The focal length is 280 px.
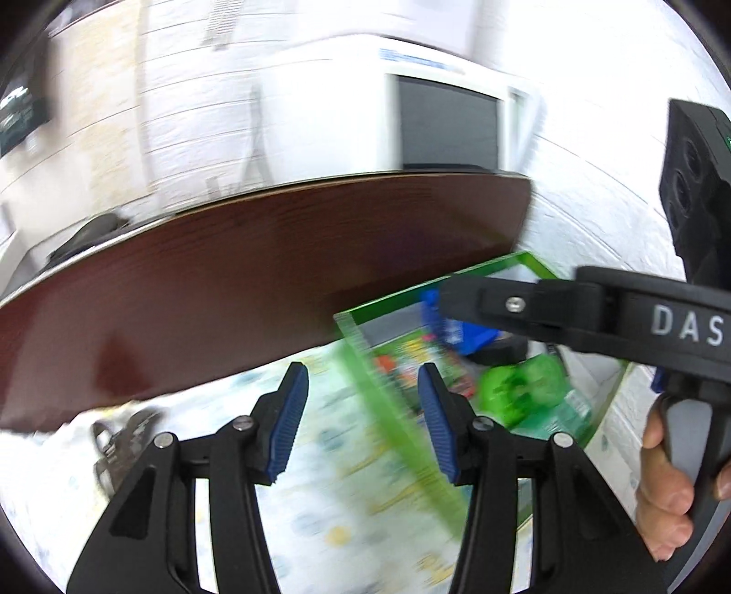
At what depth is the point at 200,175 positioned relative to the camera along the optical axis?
0.570 meters

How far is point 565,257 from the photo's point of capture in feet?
1.000

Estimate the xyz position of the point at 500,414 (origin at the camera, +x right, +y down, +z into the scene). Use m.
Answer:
(0.112, 0.097, 0.202)

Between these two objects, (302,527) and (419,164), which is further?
(419,164)

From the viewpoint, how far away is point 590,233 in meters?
0.261

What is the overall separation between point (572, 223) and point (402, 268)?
0.236 m

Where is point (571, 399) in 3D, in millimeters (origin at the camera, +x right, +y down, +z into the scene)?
(201, 98, 208)

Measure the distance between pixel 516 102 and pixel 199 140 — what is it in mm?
665

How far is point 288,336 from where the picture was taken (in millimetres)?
276

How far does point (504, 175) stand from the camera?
0.893ft

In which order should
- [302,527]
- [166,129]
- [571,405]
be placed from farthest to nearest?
1. [166,129]
2. [571,405]
3. [302,527]

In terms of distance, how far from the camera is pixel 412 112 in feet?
0.778

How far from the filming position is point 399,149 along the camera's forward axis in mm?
253

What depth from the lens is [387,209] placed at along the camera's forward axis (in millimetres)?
241

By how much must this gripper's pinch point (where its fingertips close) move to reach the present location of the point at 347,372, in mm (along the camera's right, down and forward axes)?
(-20, 40, 150)

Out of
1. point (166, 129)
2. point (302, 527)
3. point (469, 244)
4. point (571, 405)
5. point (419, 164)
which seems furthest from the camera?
point (166, 129)

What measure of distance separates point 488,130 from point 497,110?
0.036 metres

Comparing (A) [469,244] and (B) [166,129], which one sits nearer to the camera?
(A) [469,244]

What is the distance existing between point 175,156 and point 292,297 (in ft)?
1.923

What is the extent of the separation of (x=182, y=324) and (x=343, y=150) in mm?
255

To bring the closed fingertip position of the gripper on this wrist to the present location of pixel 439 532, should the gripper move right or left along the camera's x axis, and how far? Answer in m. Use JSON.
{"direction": "right", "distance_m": 0.062}

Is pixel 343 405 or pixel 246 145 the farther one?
pixel 246 145

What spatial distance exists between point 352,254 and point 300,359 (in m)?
0.123

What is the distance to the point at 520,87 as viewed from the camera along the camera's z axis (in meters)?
0.269

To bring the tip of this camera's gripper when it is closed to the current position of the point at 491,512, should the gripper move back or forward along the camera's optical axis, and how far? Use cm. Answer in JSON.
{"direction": "back", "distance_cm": 8.5}

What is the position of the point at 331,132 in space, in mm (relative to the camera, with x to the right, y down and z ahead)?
(-47, -218, 319)

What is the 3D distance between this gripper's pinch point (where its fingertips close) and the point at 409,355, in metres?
0.144
